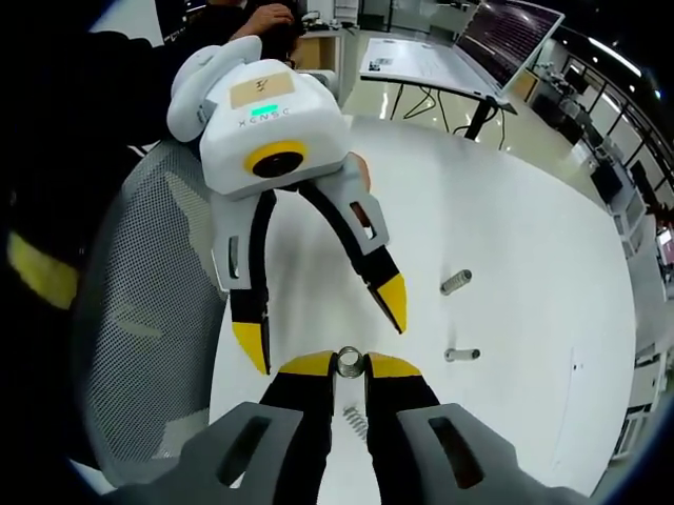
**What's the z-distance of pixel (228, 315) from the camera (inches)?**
Approximately 9.5 inches.

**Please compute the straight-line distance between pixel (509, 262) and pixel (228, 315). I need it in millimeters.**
Approximately 404 millimeters.

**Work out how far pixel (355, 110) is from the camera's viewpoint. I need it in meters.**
Approximately 1.664 meters.

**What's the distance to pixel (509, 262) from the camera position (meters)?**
Approximately 0.278 meters.

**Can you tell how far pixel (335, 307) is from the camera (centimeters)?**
Approximately 24.9 centimeters.

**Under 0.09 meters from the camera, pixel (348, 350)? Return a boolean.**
False

